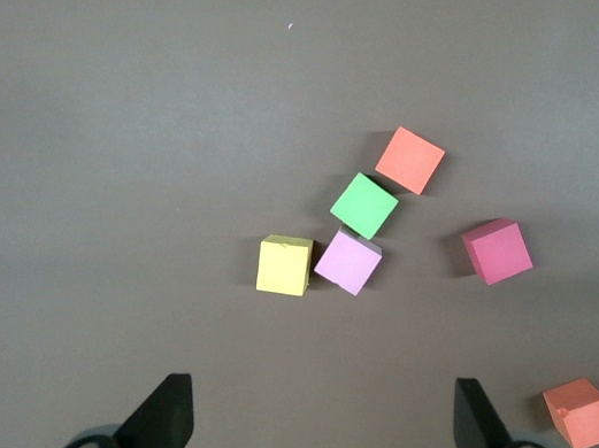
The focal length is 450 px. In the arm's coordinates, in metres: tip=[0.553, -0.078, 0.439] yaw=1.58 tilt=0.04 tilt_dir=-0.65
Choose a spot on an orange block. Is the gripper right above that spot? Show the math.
Orange block: at (411, 159)
Going straight down, the gripper lands at: (350, 247)
Offset right in the image ≈ 0.073 m
Offset up in the image ≈ 0.105 m
Image right, in the arm's axes = (cos(yaw), sin(yaw)) = (cos(1.58), sin(1.58)) = (-0.009, 1.000)
Image up, in the arm's axes = (-sin(yaw), cos(yaw)) = (-1.000, -0.009)
Move = offset right × image right + offset up × image up = 0.073 × (-0.009, 1.000) + 0.105 × (-1.000, -0.009) = (-0.106, 0.072) m
New position = tip + move = (0.553, -0.078) + (-0.106, 0.072) = (0.447, -0.006) m
Distance to move = √((-0.106)² + 0.072²) = 0.128 m
Lined up (within 0.02 m)? 0.128 ≥ 0.02, so no
